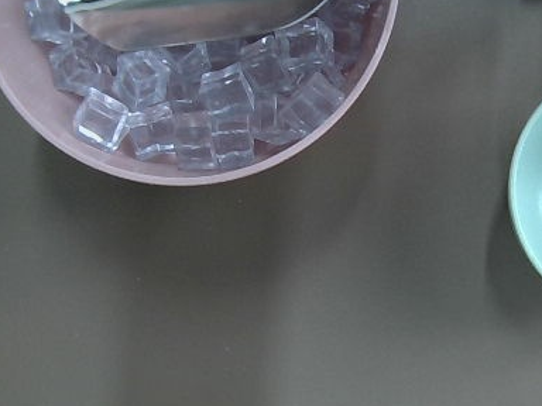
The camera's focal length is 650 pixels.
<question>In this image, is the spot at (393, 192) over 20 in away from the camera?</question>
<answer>no</answer>
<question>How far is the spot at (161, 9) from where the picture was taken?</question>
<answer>I'd estimate 12.7 in.</answer>
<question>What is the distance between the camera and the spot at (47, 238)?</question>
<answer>16.0 in, roughly.</answer>
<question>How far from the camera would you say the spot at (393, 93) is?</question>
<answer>15.5 in or so.</answer>
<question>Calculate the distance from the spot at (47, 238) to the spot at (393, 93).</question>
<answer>Close to 8.9 in.</answer>
